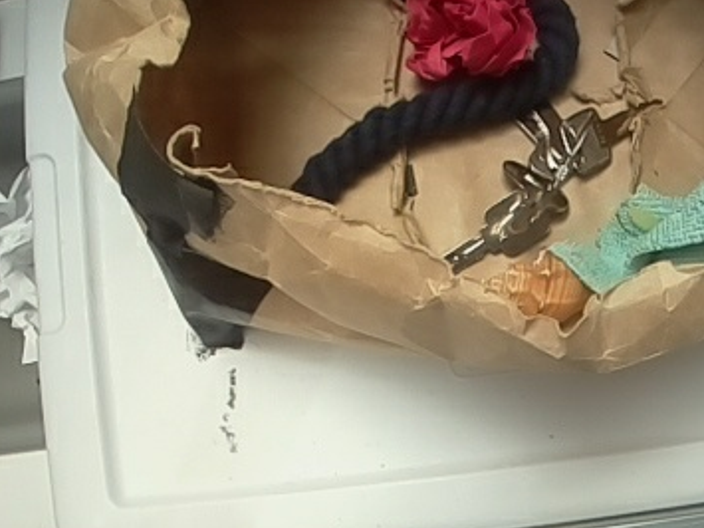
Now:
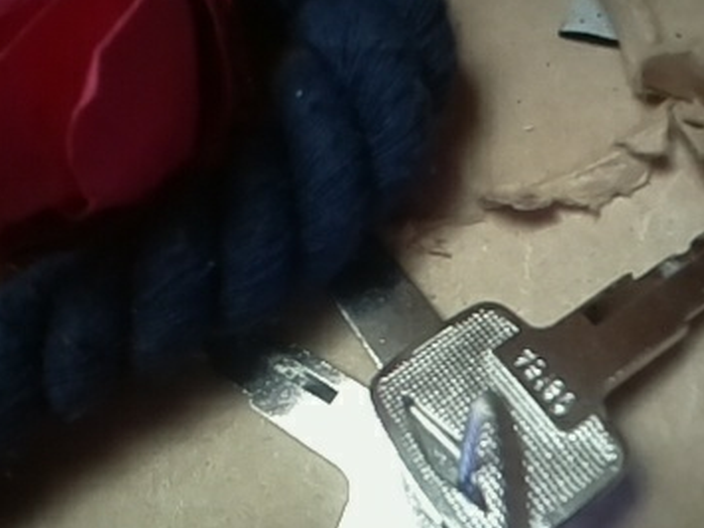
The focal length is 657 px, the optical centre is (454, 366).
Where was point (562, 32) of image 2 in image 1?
[604, 51]
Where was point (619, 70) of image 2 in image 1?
[617, 68]
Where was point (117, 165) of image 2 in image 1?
[509, 67]
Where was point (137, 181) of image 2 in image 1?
[508, 70]
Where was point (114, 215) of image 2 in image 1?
[496, 75]
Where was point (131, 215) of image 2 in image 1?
[498, 76]
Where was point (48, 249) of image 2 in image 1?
[475, 78]
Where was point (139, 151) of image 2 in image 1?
[513, 65]
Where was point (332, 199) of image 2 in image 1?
[543, 85]
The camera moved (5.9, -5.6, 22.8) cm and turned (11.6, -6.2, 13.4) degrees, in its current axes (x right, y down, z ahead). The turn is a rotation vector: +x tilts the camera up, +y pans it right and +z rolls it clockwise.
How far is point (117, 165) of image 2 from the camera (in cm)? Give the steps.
Same point in image 1: (509, 67)
Lens distortion: too large to triangulate
Depth: about 5.6 cm
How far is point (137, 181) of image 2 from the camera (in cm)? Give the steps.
Same point in image 1: (508, 70)
Lens distortion: too large to triangulate
Depth: about 6.0 cm
